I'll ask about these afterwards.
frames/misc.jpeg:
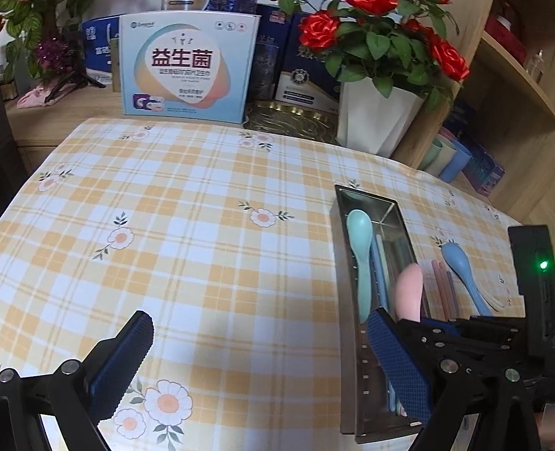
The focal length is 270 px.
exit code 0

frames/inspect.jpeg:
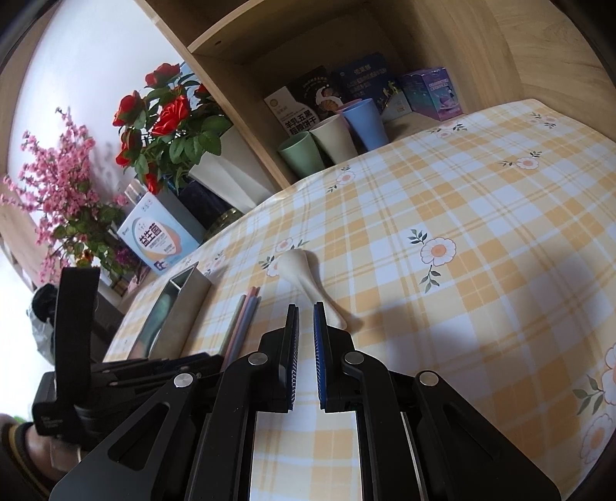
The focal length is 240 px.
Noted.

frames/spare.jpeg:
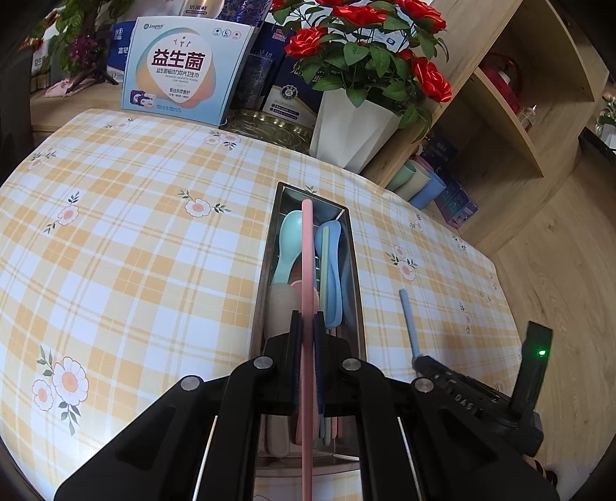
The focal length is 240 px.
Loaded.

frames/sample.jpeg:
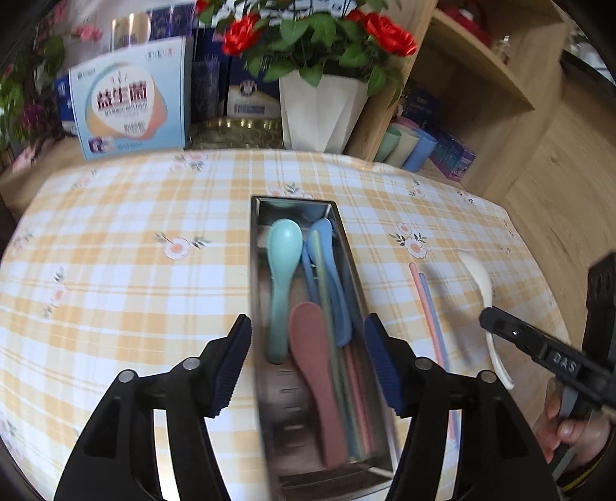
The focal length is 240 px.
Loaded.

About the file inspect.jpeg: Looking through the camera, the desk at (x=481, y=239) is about 15 cm away.
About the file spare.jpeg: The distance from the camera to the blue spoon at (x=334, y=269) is 25 cm.
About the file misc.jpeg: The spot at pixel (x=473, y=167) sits 65 cm from the camera.
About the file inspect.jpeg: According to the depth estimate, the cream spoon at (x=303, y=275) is 22 cm from the camera.
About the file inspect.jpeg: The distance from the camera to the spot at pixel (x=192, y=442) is 5 cm.
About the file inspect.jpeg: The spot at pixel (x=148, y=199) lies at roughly 56 cm from the camera.
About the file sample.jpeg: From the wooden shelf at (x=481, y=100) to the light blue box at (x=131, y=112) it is 91 cm.
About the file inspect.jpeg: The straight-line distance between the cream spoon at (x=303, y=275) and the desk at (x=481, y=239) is 16 cm.
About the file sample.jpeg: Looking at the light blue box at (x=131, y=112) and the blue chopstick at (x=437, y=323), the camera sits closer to the blue chopstick.
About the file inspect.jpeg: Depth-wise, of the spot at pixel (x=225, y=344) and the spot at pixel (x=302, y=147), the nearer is the spot at pixel (x=225, y=344).
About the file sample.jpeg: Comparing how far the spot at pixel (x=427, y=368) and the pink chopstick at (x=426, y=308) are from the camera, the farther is the pink chopstick at (x=426, y=308).
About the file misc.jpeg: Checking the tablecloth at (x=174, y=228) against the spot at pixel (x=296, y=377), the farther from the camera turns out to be the tablecloth at (x=174, y=228).
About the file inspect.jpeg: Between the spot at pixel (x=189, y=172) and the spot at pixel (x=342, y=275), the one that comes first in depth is the spot at pixel (x=342, y=275).
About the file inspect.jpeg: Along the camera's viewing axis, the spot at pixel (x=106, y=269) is 94 cm out.
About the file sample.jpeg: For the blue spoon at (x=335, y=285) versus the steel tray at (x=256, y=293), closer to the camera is the steel tray.
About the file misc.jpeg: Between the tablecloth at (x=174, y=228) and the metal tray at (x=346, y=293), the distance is 19 cm.
